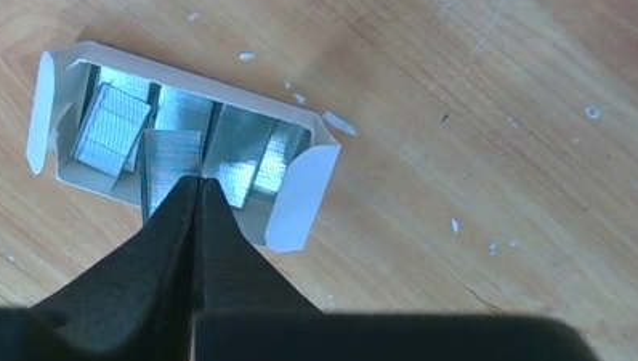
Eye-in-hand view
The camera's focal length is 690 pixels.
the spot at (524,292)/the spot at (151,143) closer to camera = spot at (151,143)
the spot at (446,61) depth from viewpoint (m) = 0.15
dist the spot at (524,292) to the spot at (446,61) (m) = 0.06
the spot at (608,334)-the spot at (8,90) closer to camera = spot at (8,90)
